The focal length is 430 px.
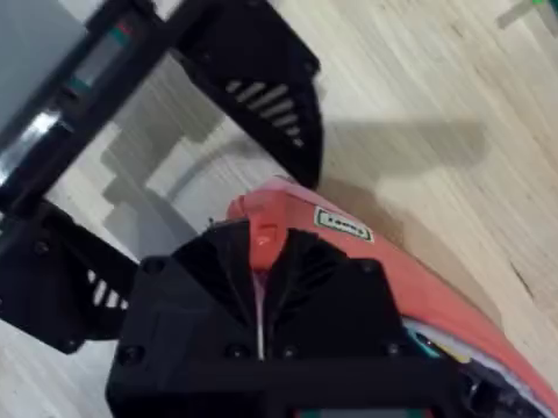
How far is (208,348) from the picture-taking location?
0.427 feet

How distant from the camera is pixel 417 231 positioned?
30.0cm

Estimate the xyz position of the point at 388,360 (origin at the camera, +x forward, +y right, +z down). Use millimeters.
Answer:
(110, 28, 39)

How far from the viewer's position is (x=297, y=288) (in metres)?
0.16

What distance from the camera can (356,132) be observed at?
0.958 feet

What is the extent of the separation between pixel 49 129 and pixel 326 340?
0.397 feet

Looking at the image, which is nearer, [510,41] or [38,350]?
[510,41]

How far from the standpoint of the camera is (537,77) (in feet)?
0.93

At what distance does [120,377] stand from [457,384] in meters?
0.09

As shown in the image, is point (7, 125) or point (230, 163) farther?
point (230, 163)

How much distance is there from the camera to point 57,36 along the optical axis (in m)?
0.14

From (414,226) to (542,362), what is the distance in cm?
13.3

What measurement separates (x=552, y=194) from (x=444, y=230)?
0.07m

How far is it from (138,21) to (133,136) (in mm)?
157

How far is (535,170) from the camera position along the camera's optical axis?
0.29 m

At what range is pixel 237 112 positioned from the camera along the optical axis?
0.20 metres

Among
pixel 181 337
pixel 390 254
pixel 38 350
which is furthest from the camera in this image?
pixel 38 350

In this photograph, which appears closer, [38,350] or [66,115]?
[66,115]

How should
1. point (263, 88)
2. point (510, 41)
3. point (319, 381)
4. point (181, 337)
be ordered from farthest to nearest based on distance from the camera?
point (510, 41) > point (263, 88) > point (181, 337) > point (319, 381)

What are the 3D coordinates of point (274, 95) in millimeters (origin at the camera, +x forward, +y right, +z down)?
(191, -2, -51)

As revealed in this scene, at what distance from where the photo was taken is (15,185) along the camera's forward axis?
0.502ft

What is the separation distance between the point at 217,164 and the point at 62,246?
0.457 feet

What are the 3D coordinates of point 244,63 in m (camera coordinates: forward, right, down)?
(0.176, -0.014, -0.061)
